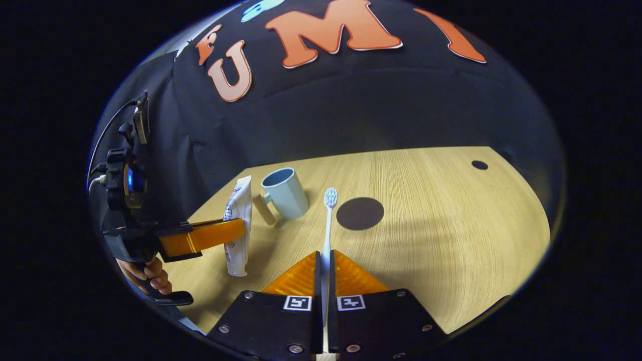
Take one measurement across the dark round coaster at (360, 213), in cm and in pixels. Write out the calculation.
Actual size ≈ 9.5 cm
Endpoints: (337, 219), (383, 208)
Apparent size = √((383 − 337)² + (219 − 208)²) = 47 px
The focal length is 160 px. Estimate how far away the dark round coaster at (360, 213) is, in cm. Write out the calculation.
Distance from the camera = focal length × actual size ÷ apparent size = 160 × 9.5 ÷ 47 = 32.3 cm
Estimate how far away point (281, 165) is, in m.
0.678
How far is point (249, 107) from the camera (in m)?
0.523
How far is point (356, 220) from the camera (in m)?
0.289
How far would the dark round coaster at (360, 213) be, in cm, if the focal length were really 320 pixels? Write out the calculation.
Distance from the camera = focal length × actual size ÷ apparent size = 320 × 9.5 ÷ 47 = 64.7 cm
